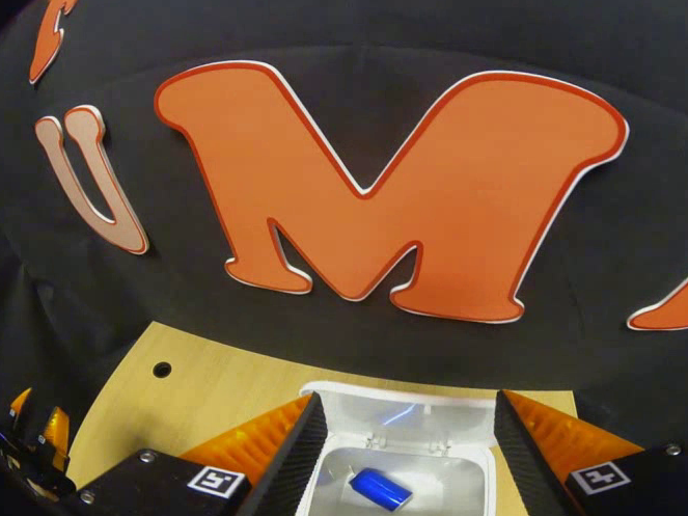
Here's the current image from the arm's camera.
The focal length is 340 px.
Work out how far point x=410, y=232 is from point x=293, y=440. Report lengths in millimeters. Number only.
204
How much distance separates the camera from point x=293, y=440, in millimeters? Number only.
104
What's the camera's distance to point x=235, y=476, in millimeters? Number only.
72
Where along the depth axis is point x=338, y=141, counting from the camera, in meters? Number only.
0.226
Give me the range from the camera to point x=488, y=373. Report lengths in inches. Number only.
19.2
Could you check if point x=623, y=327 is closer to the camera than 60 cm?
yes
